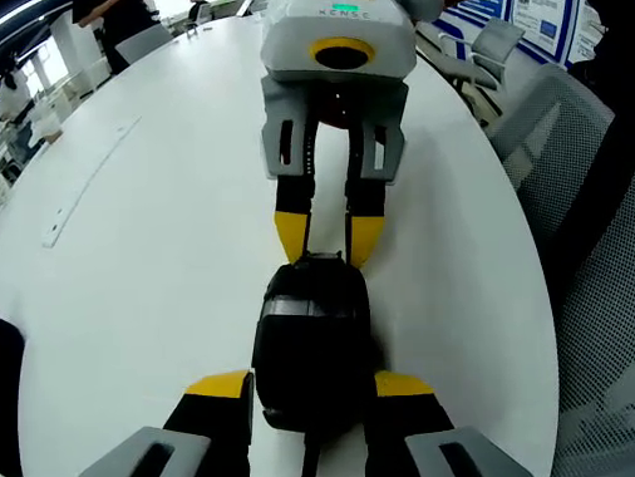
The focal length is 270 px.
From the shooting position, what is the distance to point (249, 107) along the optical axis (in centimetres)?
35.4

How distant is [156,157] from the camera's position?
0.996 feet

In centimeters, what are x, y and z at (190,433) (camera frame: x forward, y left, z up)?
(5.7, 3.9, -5.9)

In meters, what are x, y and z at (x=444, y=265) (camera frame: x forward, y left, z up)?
(0.196, -0.103, -0.021)

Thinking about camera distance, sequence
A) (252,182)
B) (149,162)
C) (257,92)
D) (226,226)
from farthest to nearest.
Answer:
(257,92)
(149,162)
(252,182)
(226,226)

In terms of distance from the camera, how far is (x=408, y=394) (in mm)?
79

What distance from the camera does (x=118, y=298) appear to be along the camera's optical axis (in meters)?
0.189

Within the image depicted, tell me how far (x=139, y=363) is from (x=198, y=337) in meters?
0.061

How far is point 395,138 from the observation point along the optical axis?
0.503ft

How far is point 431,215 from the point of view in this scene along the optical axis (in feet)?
0.735

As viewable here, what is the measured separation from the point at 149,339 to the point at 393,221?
0.227m

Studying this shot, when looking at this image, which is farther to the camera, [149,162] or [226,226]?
[149,162]

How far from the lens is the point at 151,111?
0.407m

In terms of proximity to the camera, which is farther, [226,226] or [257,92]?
[257,92]

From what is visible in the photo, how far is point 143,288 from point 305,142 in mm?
182

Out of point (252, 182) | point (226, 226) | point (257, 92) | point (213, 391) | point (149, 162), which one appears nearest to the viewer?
point (213, 391)

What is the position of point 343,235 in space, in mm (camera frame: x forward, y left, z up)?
(216, -21, 3)

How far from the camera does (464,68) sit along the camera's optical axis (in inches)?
55.08

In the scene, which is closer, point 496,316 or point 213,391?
point 213,391

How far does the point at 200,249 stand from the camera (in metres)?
0.214

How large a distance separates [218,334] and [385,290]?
12.6 cm

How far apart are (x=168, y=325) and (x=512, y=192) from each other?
1.199 feet

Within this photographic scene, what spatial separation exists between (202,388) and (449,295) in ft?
0.580
